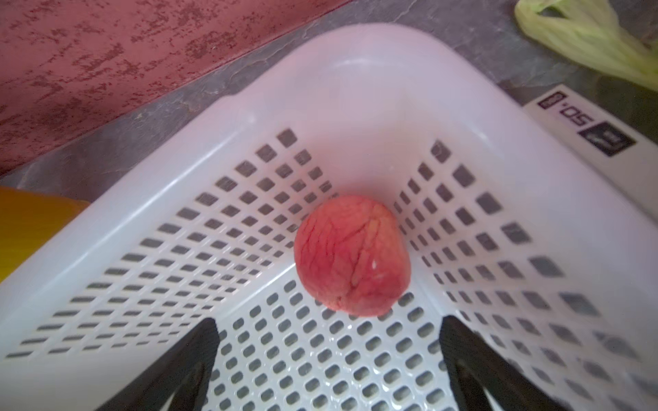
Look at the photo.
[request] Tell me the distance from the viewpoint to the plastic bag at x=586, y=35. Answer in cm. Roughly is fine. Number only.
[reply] 13
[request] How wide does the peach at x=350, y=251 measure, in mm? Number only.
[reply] 52
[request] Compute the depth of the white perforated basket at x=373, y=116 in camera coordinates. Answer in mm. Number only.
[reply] 87
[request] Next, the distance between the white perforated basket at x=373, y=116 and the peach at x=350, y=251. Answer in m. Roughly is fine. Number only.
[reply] 0.05
